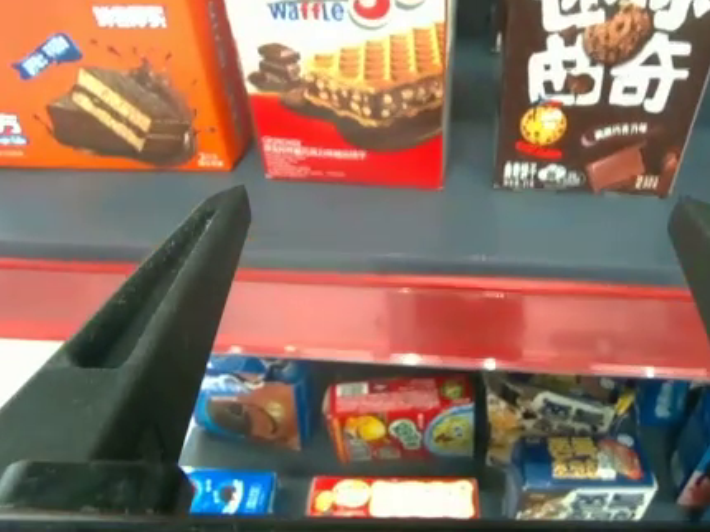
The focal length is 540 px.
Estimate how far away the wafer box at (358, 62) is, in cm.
23.2
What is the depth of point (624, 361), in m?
0.236
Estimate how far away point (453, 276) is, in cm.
23.6
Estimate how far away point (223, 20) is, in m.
0.245
